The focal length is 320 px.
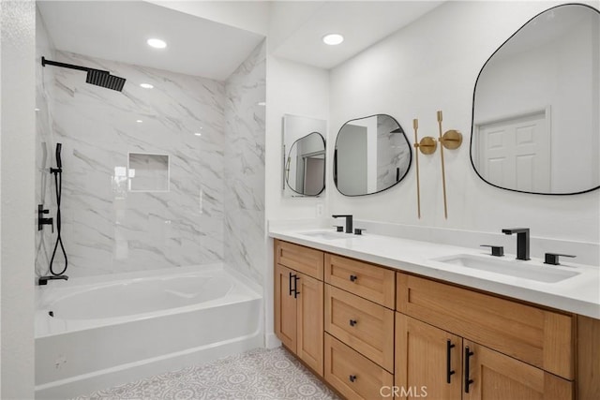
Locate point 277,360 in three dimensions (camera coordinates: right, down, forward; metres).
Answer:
(-0.17, 1.20, 2.36)

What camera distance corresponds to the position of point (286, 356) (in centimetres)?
242

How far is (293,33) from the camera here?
2.24m

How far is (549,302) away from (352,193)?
1743 mm

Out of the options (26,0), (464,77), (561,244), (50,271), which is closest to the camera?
(26,0)

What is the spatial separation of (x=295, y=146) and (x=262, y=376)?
175 cm

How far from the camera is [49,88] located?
2.56 metres

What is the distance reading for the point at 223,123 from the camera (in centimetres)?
354

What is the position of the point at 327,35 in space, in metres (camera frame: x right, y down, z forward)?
(0.20, -1.18, 2.26)

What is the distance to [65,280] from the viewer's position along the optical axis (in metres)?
2.83

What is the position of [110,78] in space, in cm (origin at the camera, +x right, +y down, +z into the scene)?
(-137, -88, 229)

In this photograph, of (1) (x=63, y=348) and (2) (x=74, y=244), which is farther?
(2) (x=74, y=244)

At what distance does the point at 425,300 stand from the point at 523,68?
3.96 ft

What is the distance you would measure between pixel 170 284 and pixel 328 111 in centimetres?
228

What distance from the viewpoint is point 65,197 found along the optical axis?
283 centimetres

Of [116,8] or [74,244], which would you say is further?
[74,244]

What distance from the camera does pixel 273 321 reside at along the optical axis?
8.47 feet

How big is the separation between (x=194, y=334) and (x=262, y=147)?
1.53m

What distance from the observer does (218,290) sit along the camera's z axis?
312 centimetres

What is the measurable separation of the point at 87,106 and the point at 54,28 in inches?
26.5

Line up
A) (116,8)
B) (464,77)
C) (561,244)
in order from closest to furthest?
(561,244)
(464,77)
(116,8)

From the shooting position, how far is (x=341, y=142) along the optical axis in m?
2.71

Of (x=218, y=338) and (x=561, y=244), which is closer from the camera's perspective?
(x=561, y=244)
